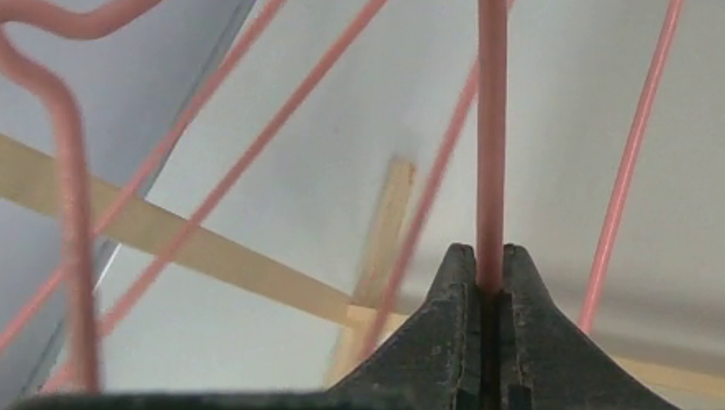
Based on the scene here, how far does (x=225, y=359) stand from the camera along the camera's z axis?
656mm

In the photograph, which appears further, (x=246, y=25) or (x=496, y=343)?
(x=246, y=25)

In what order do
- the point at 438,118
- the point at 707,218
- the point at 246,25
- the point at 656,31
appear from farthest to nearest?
the point at 246,25
the point at 438,118
the point at 656,31
the point at 707,218

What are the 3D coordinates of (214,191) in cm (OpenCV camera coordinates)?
(-13.8, -1.4, 72.0)

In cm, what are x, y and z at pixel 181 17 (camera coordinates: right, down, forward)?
(-19.3, -20.6, 81.4)

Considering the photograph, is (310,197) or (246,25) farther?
(246,25)

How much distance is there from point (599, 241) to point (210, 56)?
1.703 ft

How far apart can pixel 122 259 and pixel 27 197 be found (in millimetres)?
418

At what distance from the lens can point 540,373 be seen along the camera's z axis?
80mm

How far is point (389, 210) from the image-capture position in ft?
2.036

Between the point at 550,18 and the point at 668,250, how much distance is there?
0.237 metres

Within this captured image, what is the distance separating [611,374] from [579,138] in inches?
20.02

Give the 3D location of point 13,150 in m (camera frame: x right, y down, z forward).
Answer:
(-0.149, -0.025, 0.341)

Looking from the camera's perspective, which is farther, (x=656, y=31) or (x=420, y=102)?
(x=420, y=102)

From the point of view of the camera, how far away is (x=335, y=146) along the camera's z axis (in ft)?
2.221

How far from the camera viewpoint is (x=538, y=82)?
1.940 feet

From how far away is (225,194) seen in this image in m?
0.720

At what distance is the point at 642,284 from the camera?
1.631ft

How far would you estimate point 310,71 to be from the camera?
722 millimetres

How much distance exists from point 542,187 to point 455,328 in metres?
0.484

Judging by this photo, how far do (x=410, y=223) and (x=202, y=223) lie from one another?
0.221 m

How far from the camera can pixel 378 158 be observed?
0.651m

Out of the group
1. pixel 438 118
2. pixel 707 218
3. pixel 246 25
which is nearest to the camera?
pixel 707 218
